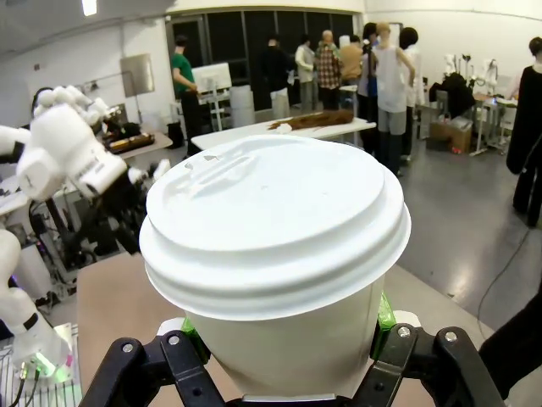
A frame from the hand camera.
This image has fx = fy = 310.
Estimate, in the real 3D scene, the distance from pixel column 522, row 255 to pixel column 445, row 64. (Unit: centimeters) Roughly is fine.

376

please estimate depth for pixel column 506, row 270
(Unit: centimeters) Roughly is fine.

179

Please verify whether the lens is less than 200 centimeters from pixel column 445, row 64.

no

